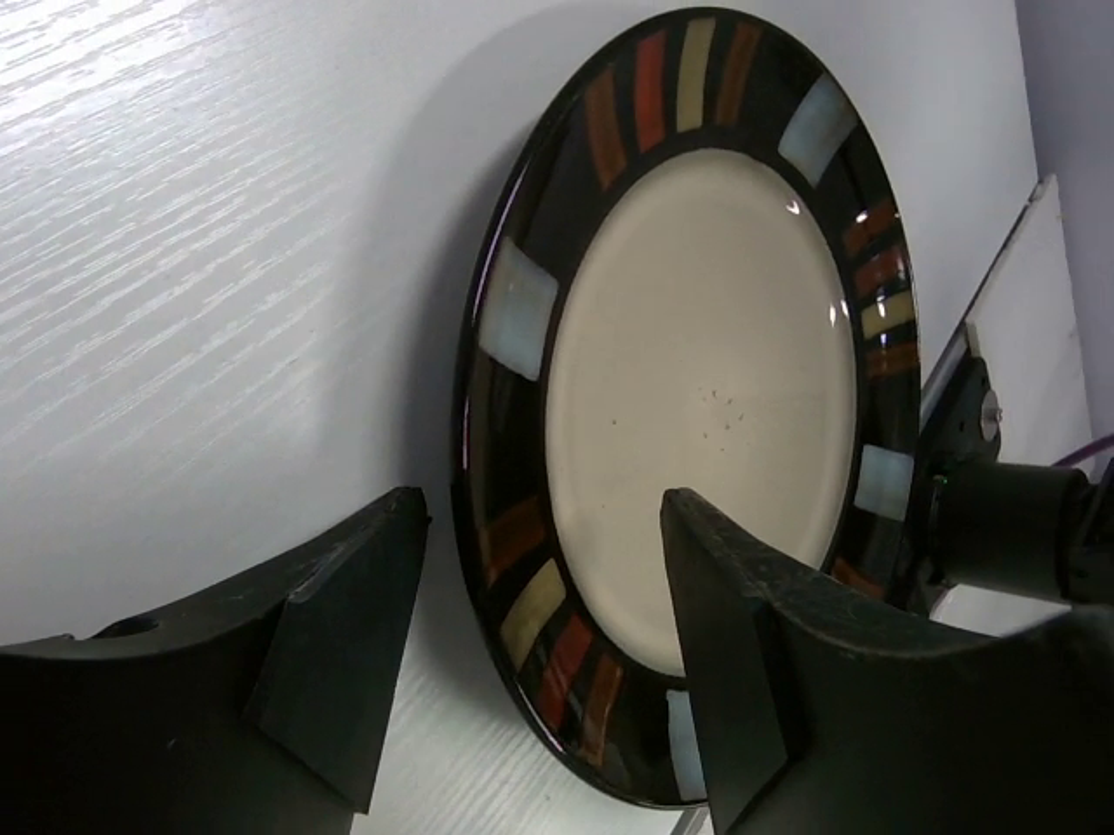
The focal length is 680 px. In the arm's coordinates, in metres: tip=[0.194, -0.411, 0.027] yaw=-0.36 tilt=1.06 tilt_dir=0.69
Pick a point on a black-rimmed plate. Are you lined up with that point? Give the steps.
Black-rimmed plate: at (697, 399)
Spot straight below the gripper: (531, 500)
Gap right in the picture ≈ 0.073 m
Gap up in the picture ≈ 0.023 m
Picture right, in the arm's axes = (cos(yaw), sin(yaw)) = (cos(-0.36), sin(-0.36)) = (0.936, -0.352)
Picture up, in the arm's axes = (-sin(yaw), cos(yaw)) = (0.352, 0.936)
Move = gap right × picture right + gap up × picture up = 0.073 × (0.936, -0.352) + 0.023 × (0.352, 0.936) = (0.076, -0.004) m
Target = tip + move = (0.194, -0.411) + (0.076, -0.004) = (0.270, -0.415) m
Length of the move = √(0.076² + (-0.004)²) = 0.076 m
Lined up (within 0.02 m)? 0.076 ≥ 0.02, so no
